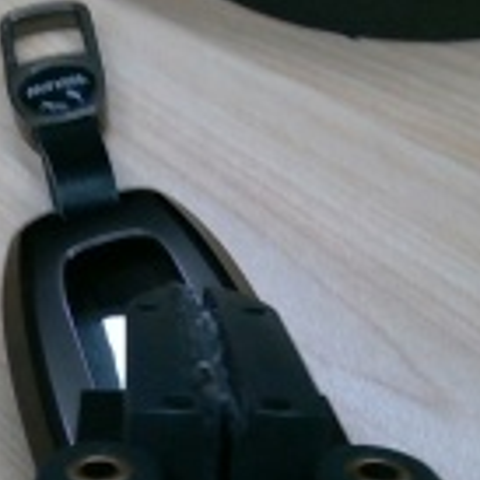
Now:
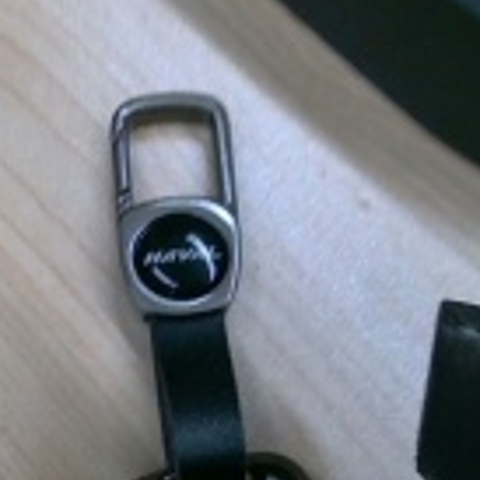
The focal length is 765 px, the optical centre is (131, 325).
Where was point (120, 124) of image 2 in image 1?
[6, 28]
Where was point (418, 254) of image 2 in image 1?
[258, 82]
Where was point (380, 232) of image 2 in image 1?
[224, 74]
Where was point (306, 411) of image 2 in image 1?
[181, 194]
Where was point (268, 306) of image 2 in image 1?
[139, 131]
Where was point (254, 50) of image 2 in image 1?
out of view
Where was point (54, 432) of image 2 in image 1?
out of view
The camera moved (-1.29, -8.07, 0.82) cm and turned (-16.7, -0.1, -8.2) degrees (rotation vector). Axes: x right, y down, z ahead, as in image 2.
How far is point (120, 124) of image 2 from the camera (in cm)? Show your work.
In image 1: (6, 28)
Lens distortion: small
Without the rotation = (6, 28) rotated by (16.7, 0.1, 8.2) degrees = (54, -289)
Disparity in y = -289 − 124 = -413 px
Pixels from centre = -289 − 325 = -614 px
Depth = (focal length × move down − pixels from centre × move ahead) / disparity = (765 × (-8.07) − (-614) × 0.82) / (-413) = (-6173.55 − (-503.48)) / (-413) = -5670.07 / (-413) = 13.7 cm
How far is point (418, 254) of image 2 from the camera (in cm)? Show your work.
In image 1: (258, 82)
Lens distortion: small
Without the rotation = (258, 82) rotated by (16.7, 0.1, 8.2) degrees = (334, -171)
Disparity in y = -171 − 254 = -425 px
Pixels from centre = -171 − 325 = -496 px
Depth = (focal length × move down − pixels from centre × move ahead) / disparity = (765 × (-8.07) − (-496) × 0.82) / (-425) = (-6173.55 − (-406.72)) / (-425) = -5766.83 / (-425) = 13.6 cm
